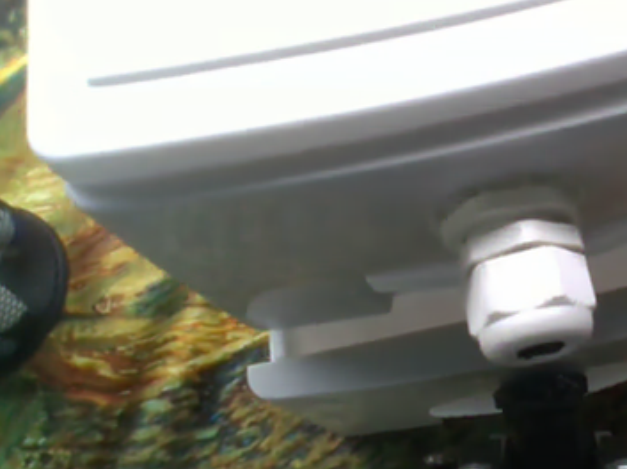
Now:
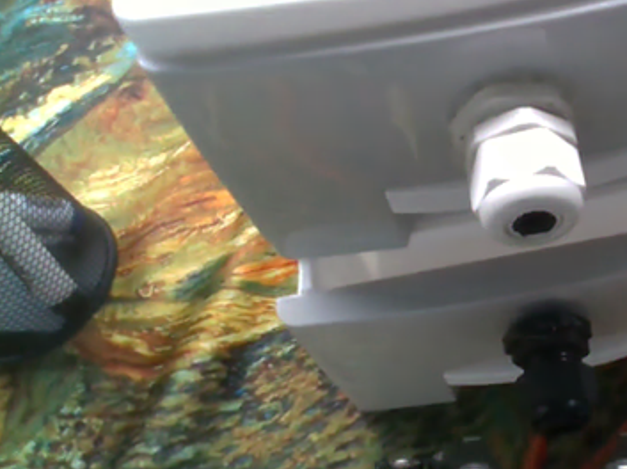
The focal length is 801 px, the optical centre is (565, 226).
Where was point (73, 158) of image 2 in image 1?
[6, 154]
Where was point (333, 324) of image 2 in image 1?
[308, 396]
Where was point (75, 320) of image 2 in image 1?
[28, 344]
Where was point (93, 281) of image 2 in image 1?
[44, 300]
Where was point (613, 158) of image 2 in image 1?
[619, 228]
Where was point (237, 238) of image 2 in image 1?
hidden
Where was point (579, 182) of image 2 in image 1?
[590, 301]
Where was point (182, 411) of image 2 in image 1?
[155, 444]
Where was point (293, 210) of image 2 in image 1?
[261, 297]
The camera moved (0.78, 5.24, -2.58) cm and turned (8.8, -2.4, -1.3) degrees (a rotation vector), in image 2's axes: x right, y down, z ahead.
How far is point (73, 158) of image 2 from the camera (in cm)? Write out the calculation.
Same point in image 1: (6, 154)
Lens distortion: small
Corrected for the turn = (6, 154) rotated by (-8.8, 2.4, 1.3) degrees = (56, 266)
Disparity in y = 266 - 158 = 108 px
Pixels from centre = 266 - 226 = 40 px
Depth = (focal length * move down - pixels from centre * move ahead) / disparity = (801 * 5.24 - 40 * (-2.58)) / 108 = (4197.24 - (-103.2)) / 108 = 4300.44 / 108 = 39.8 cm
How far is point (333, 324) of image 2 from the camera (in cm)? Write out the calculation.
Same point in image 1: (308, 396)
Lens distortion: small
Corrected for the turn = (308, 396) rotated by (-8.8, 2.4, 1.3) degrees = (329, 521)
Disparity in y = 521 - 324 = 197 px
Pixels from centre = 521 - 226 = 295 px
Depth = (focal length * move down - pixels from centre * move ahead) / disparity = (801 * 5.24 - 295 * (-2.58)) / 197 = (4197.24 - (-761.1)) / 197 = 4958.34 / 197 = 25.2 cm
